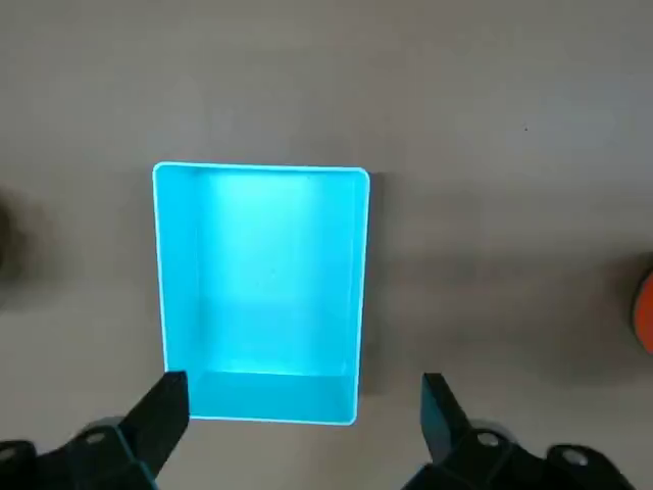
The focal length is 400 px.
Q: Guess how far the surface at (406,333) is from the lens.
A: roughly 57.6cm
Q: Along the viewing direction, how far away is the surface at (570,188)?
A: roughly 52.7cm
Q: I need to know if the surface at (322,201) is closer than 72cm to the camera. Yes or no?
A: yes
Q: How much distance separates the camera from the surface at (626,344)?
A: roughly 57.4cm
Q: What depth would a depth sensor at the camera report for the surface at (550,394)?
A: roughly 59.3cm
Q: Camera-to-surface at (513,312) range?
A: roughly 56.7cm
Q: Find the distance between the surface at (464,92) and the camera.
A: roughly 50.4cm
